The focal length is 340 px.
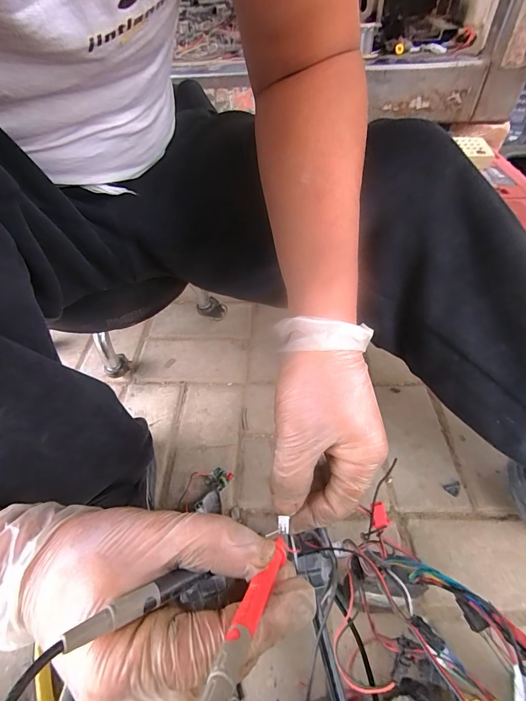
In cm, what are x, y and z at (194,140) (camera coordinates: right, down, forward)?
(-7.3, -22.5, 36.5)

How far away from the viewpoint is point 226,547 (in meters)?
0.153

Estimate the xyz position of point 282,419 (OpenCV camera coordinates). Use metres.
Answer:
(0.011, 0.040, 0.196)

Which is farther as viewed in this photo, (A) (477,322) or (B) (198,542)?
(A) (477,322)

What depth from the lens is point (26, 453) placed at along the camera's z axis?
0.203 metres

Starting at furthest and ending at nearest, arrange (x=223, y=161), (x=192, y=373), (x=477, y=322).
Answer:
(x=192, y=373) > (x=223, y=161) > (x=477, y=322)

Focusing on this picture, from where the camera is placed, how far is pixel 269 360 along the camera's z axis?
0.597m

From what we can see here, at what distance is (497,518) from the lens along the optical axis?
42.0 centimetres

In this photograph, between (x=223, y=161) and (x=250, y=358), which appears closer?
(x=223, y=161)

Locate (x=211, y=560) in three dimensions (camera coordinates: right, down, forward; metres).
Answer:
(-0.023, 0.093, 0.150)

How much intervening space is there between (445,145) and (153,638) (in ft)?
1.219

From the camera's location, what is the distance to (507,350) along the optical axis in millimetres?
323

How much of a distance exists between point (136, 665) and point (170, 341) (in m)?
0.543

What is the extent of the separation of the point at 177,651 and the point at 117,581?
36mm

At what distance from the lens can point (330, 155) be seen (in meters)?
0.234

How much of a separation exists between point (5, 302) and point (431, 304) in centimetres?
33.5

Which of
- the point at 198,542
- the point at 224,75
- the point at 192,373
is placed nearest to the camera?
the point at 198,542

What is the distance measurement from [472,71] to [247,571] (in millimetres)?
936

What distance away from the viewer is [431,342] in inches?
13.92

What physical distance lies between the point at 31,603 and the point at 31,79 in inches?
10.69

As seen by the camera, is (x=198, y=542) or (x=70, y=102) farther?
(x=70, y=102)

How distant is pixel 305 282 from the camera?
0.716 feet

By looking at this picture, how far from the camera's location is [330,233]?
21.9 centimetres
